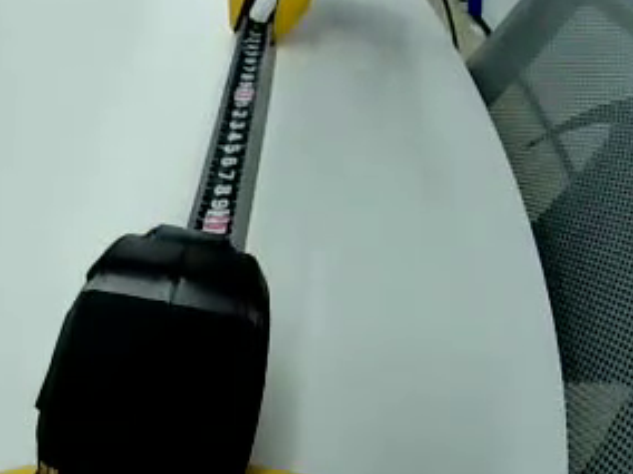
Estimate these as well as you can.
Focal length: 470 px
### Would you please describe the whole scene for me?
A long strip marked with numbers lies across a smooth white surface, running from a yellow item at the top down to a bulky black object at the lower left. Grey perforated material is visible beyond the curved edge of the surface on the right.

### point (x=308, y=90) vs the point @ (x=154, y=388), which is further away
point (x=308, y=90)

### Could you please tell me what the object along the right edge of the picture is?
A grey mesh chair.

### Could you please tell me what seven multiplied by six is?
Seven multiplied by six is forty-two.

